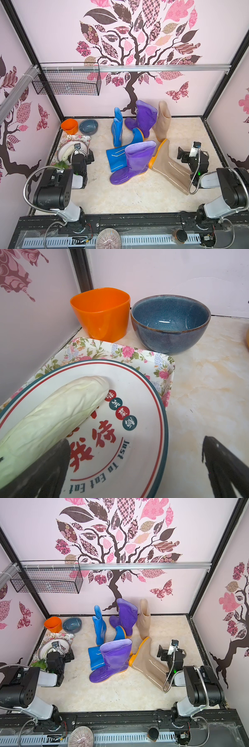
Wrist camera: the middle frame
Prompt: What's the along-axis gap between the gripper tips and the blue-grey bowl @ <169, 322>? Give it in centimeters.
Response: 24.6 cm.

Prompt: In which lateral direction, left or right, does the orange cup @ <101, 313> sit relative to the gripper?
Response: Left.

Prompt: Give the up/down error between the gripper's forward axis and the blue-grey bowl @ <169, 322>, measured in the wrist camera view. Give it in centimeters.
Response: 3.5 cm up.

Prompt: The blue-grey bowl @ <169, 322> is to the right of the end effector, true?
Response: Yes.

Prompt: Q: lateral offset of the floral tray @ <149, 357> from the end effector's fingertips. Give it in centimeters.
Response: 2.7 cm to the right.

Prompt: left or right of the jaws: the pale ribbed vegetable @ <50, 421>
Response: Left.

